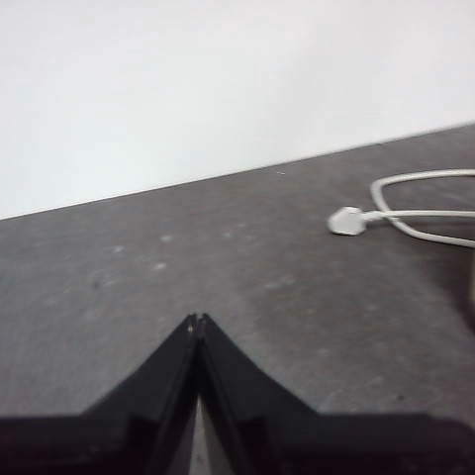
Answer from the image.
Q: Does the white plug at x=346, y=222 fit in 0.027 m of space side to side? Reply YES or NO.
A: NO
